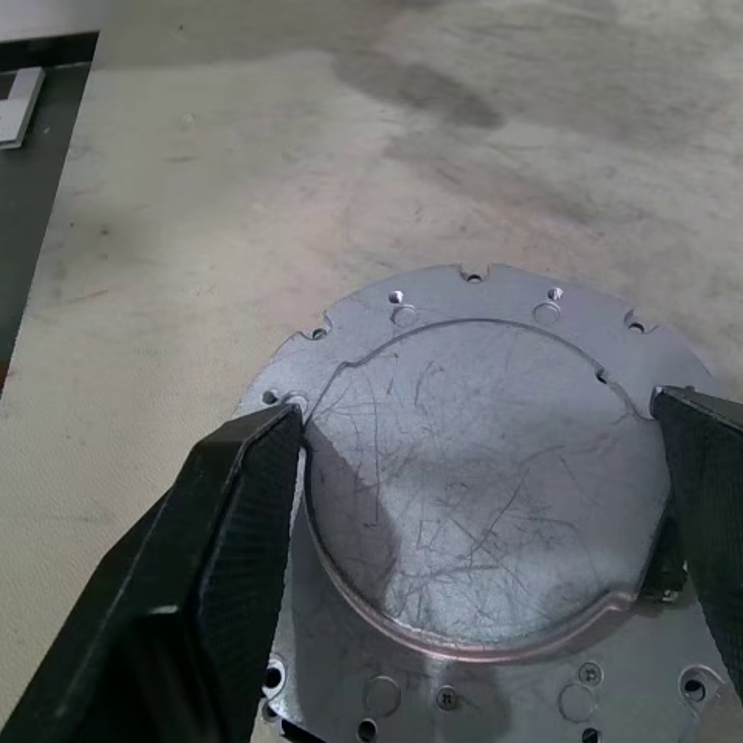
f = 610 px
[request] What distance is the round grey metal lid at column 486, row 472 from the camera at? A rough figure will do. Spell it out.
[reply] ten centimetres
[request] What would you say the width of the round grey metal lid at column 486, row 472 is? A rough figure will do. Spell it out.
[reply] seven centimetres
